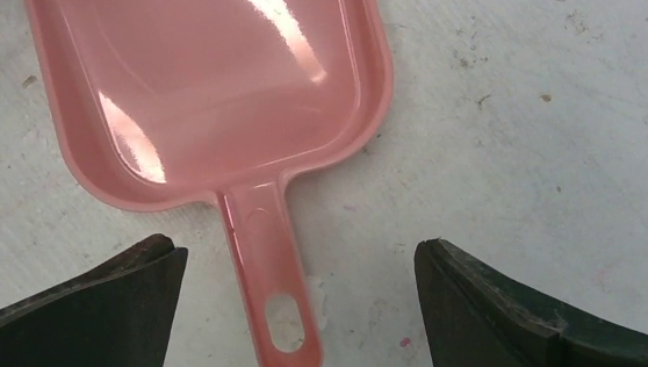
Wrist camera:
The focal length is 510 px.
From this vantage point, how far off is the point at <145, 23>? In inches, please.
8.9 in
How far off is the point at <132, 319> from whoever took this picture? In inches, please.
4.3 in
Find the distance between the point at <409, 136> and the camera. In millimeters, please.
234 mm
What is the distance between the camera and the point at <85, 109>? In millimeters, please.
222 mm
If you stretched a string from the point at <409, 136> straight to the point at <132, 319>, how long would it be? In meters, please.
0.158 m
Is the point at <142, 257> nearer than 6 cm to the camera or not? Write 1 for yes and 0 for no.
0
